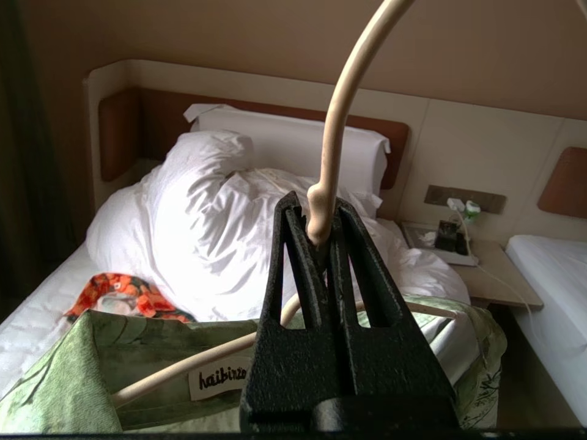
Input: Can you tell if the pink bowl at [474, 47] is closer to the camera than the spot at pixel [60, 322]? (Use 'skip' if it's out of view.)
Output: skip
Input: Find the bunched white duvet. Give the pixel, then the depth in feet. (Use 'skip' if it's out of view.)
Output: [212, 214], 3.2 feet
Input: Camera distance of the spot at pixel [81, 154] (feet)?
Output: 5.9 feet.
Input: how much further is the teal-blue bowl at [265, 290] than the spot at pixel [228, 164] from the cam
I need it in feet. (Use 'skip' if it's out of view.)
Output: skip
Input: Say the depth of the spot at pixel [483, 55]. I need it in feet.
Output: 4.9 feet.
Input: Checking: how far is the nightstand at [493, 268] from my camera right now (feet)? (Use 'skip' if it's out of view.)
Output: 5.4 feet.
